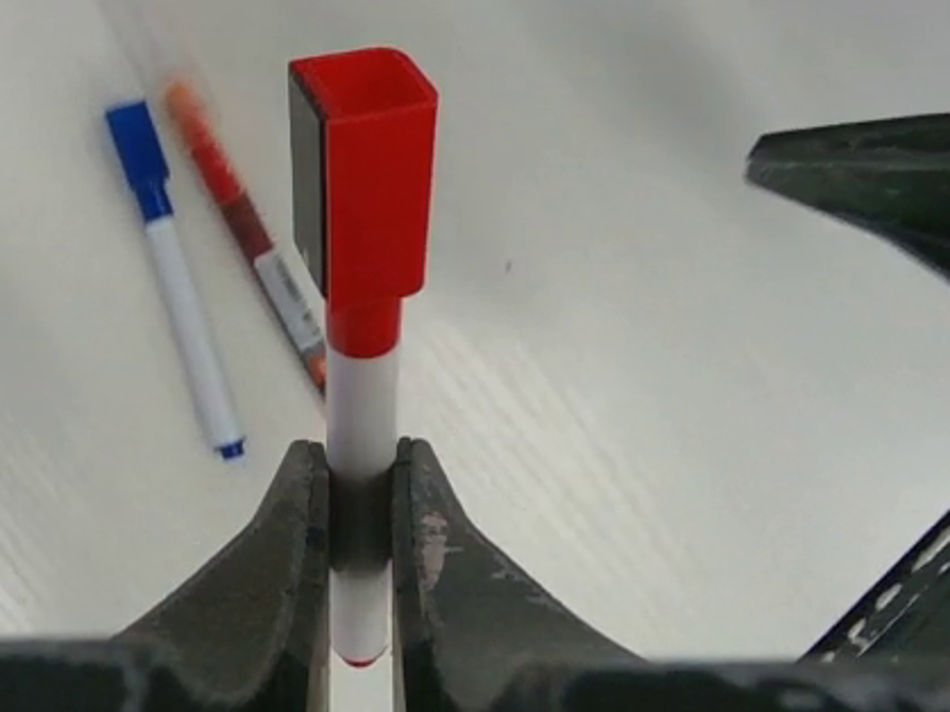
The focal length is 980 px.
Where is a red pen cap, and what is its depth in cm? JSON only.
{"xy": [359, 89], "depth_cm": 9.4}
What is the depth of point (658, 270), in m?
0.319
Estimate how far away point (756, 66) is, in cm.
32.6
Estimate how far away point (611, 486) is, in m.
0.316
